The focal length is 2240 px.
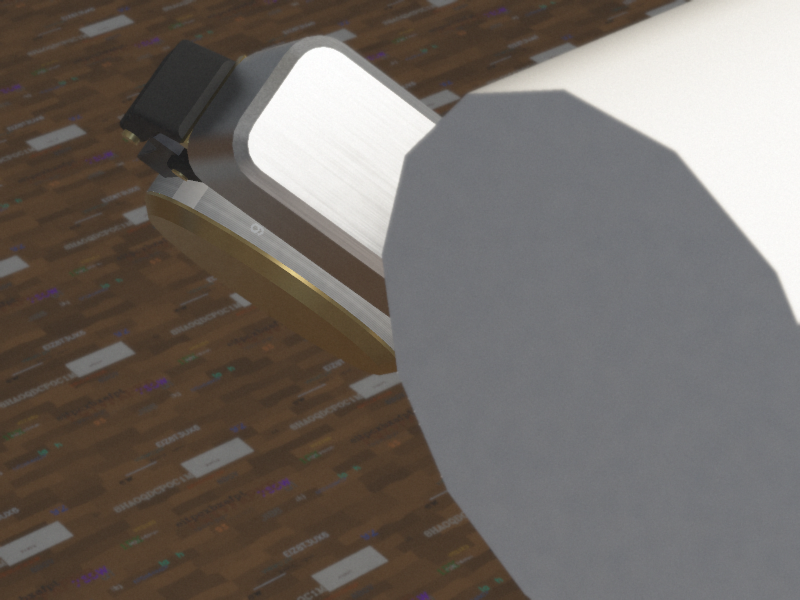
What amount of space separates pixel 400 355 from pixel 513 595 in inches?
62.17

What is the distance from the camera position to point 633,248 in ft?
0.925

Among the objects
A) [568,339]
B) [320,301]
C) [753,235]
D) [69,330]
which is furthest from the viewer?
[69,330]

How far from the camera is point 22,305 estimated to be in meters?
2.233

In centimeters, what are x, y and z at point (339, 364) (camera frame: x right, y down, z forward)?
(-5.8, 6.2, 216.0)

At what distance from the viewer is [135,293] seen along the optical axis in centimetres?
225.5

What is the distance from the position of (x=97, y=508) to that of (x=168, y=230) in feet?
4.574

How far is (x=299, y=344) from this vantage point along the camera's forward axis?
86.08 inches

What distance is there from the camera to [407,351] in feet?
1.082

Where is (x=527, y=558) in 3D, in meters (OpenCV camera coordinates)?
(0.019, 0.038, 0.325)

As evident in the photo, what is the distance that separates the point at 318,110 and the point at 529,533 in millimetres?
150

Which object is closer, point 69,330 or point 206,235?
point 206,235

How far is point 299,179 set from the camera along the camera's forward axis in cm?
44.9

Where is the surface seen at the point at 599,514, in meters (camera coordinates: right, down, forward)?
(0.027, 0.030, 0.308)

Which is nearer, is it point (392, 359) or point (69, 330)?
point (392, 359)

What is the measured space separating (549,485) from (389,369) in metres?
0.291

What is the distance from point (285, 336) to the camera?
2.197 m

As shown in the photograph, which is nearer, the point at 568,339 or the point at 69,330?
the point at 568,339

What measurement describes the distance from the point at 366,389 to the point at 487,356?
1815mm

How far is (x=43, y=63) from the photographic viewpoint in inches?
104.45

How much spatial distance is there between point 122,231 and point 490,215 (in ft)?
6.795

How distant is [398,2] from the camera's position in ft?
9.199

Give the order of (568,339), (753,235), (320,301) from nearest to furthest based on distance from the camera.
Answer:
1. (753,235)
2. (568,339)
3. (320,301)
